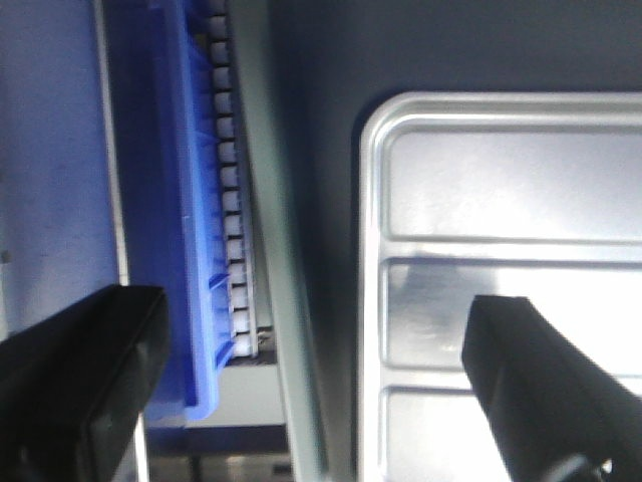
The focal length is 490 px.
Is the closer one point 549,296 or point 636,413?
point 636,413

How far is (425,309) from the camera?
164 millimetres

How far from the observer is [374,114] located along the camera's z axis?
0.505ft

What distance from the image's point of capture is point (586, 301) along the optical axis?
156mm

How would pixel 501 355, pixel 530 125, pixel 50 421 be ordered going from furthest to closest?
pixel 530 125 → pixel 501 355 → pixel 50 421

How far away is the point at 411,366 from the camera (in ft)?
0.546

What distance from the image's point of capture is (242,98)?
0.158 m

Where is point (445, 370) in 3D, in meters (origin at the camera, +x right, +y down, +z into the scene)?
(0.045, 0.050, 0.165)

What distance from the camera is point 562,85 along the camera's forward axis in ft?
0.507

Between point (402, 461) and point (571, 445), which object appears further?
point (402, 461)

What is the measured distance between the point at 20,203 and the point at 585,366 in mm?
187

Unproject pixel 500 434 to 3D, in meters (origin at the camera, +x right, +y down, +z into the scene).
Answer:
(0.037, 0.042, 0.097)

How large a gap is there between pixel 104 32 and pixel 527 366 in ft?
0.563

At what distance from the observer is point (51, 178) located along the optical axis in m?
0.185

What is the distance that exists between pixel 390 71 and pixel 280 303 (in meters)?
0.084

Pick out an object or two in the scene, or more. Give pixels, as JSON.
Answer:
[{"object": "blue bin wall", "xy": [166, 202]}]

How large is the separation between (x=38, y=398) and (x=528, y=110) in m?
0.145

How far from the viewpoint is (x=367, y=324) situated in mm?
164
